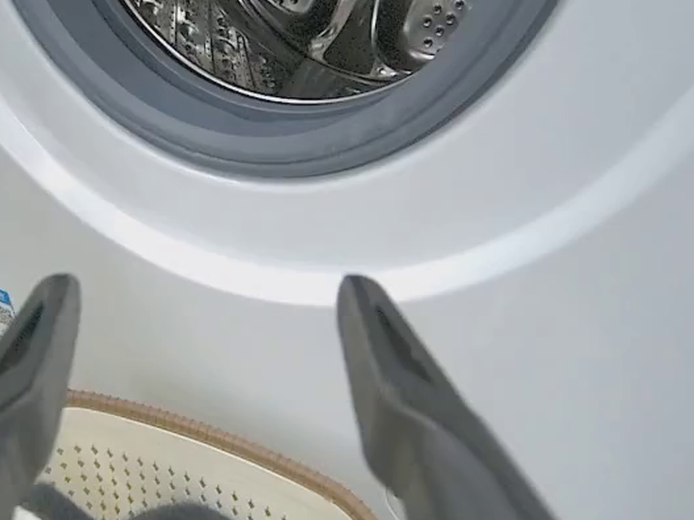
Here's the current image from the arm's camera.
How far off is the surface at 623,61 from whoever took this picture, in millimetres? 298 millimetres
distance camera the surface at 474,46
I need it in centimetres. 31.2 centimetres
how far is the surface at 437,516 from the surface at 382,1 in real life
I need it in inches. 26.7 inches
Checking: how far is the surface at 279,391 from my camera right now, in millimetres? 471 millimetres
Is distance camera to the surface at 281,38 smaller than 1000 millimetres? Yes
